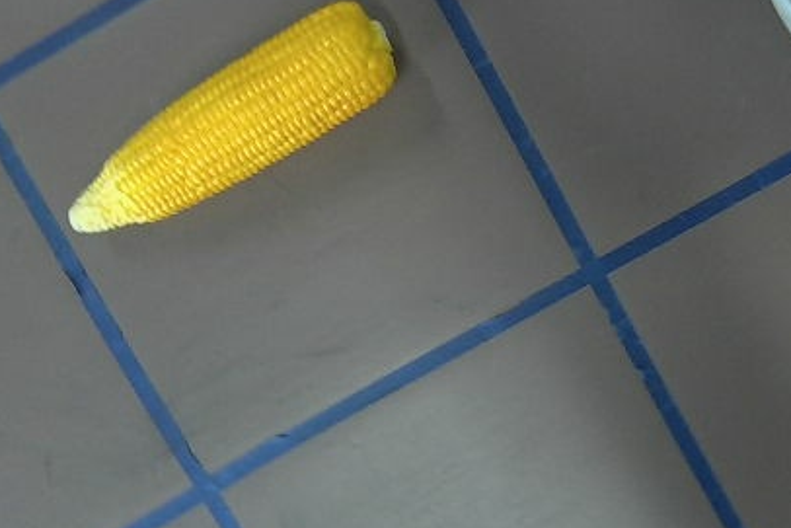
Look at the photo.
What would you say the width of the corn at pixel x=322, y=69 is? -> 4.8 cm
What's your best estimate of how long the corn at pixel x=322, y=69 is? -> 18.7 cm
